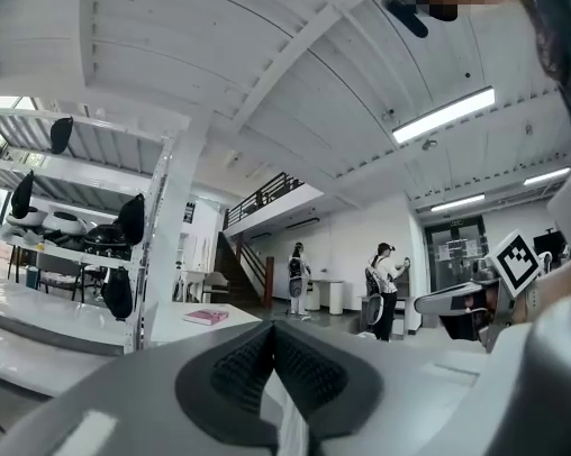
The camera's distance to point (211, 239) is greater than its distance to point (282, 162) by 1.02 metres.
The photo places point (283, 290) at a depth of 5.19 metres.
From the lens, point (327, 233) is about 4.51 metres away.
